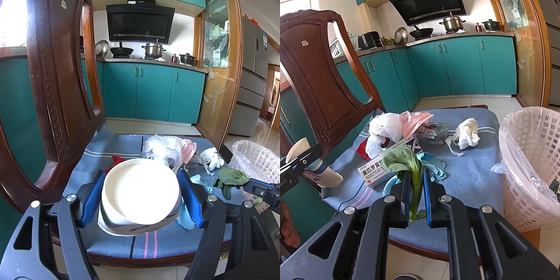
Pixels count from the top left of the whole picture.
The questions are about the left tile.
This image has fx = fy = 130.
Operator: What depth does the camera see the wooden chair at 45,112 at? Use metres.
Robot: 0.163 m
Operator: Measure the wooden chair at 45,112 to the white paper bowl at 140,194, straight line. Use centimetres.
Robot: 18.5 cm
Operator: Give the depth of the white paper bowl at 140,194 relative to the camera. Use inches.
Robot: 3.1 in
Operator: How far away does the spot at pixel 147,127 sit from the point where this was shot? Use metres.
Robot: 1.593 m
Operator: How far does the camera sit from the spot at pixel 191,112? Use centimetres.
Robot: 164.0 cm
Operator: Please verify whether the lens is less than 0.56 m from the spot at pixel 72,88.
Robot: yep
